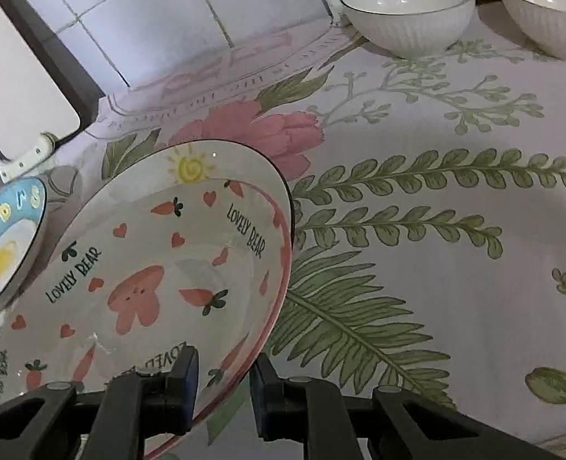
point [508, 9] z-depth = 27.5 centimetres
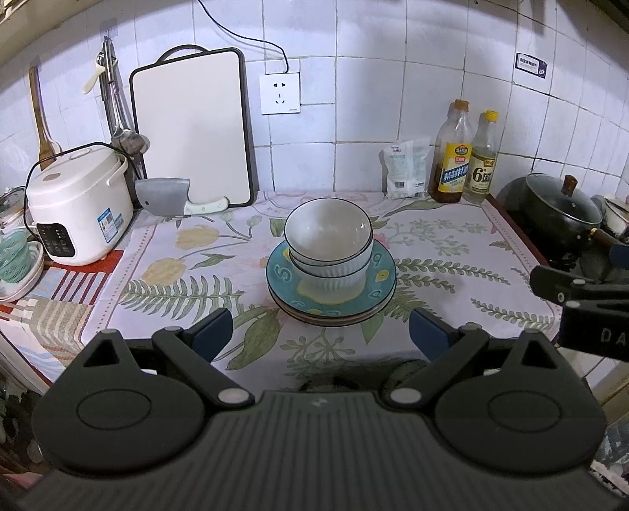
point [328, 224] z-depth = 41.8 centimetres
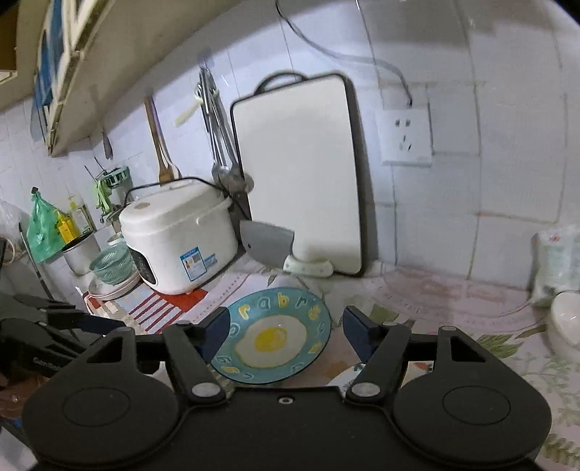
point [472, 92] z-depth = 25.9 centimetres
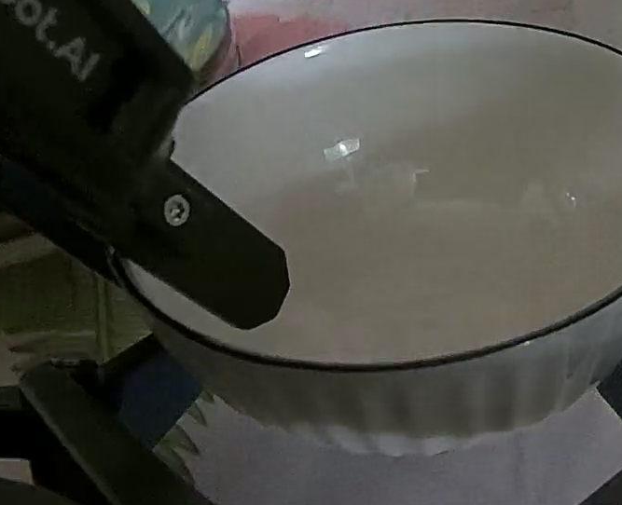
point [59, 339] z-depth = 19.9 centimetres
